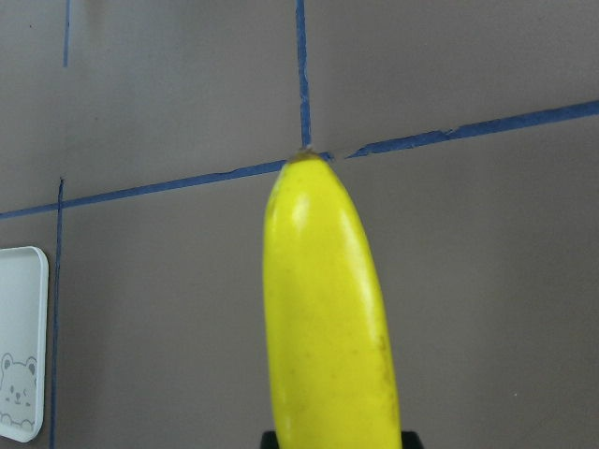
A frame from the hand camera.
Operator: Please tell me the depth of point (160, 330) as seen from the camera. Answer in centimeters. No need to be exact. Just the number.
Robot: 49
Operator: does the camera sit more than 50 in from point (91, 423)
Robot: No.
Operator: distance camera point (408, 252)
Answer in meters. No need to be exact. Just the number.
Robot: 0.36
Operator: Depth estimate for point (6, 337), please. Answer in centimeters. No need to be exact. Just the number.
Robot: 65
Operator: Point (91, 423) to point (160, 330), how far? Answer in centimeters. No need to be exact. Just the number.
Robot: 17
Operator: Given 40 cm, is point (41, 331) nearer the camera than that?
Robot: No.
